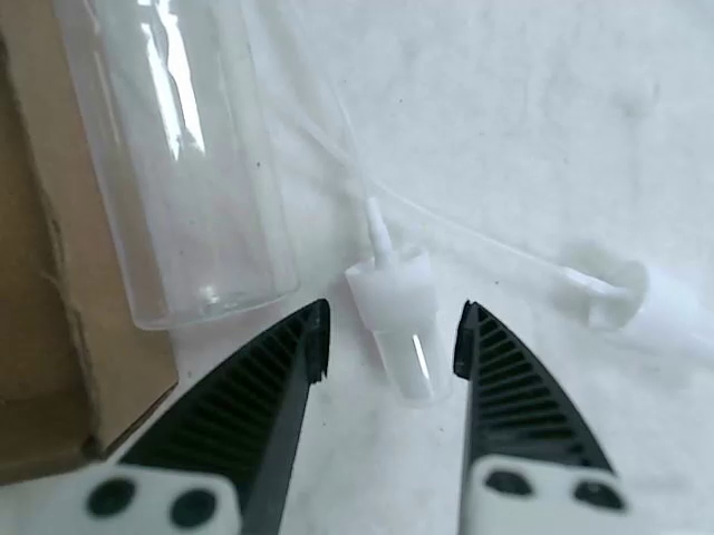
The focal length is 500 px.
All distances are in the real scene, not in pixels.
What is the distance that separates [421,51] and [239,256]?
0.082m

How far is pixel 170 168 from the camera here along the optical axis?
0.150 metres

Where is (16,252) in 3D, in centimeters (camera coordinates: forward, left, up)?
(15.2, 10.6, 0.5)

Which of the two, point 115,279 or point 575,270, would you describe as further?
point 575,270

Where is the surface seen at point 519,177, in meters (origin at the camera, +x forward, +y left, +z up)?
(0.153, -0.045, 0.027)

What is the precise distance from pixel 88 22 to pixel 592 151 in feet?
0.494

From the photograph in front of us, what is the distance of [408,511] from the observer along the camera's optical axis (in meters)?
0.161

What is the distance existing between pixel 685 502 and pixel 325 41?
0.598ft

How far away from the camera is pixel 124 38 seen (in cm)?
14.6

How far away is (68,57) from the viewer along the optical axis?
124 millimetres

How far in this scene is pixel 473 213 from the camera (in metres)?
0.153

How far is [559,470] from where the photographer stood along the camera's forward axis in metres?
0.081

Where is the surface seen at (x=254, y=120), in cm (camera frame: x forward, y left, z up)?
(15.1, 3.4, 4.4)

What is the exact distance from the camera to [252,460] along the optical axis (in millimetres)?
81

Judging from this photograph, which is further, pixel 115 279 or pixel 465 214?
pixel 465 214

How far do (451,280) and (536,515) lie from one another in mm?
89

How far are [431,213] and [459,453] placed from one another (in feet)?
0.250

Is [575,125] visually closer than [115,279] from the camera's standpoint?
No

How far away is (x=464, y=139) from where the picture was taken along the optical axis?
15.2 cm

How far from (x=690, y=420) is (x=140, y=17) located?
0.207 metres

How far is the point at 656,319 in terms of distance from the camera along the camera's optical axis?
135 millimetres
